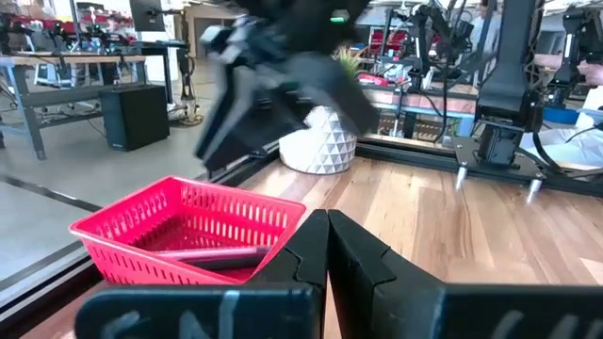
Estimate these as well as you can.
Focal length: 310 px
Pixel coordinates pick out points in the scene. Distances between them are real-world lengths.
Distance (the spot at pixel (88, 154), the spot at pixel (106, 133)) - 26.2 centimeters.
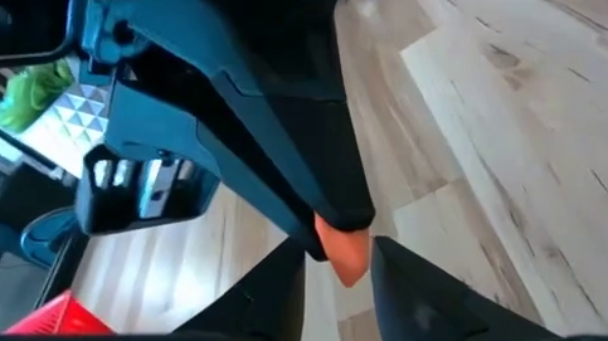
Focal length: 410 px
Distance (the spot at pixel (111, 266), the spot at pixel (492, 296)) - 36.7 centimeters.
